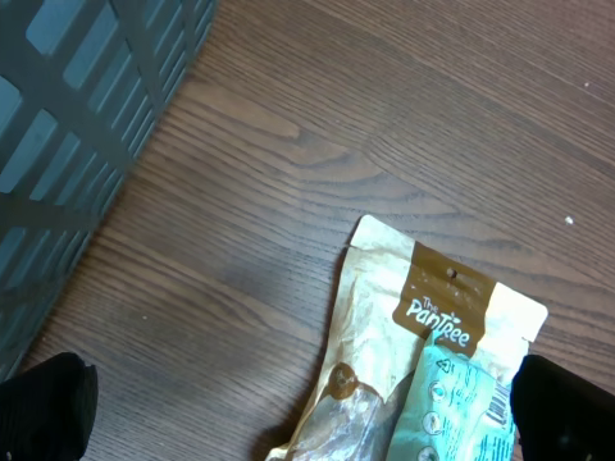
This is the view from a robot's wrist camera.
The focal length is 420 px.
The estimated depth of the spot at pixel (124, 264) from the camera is 10.8 in.
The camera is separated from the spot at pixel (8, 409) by 2.7 in.
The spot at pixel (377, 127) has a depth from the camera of 12.2 in.
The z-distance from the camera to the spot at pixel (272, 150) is 11.6 in.
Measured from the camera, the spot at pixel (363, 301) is 10.8 in away.
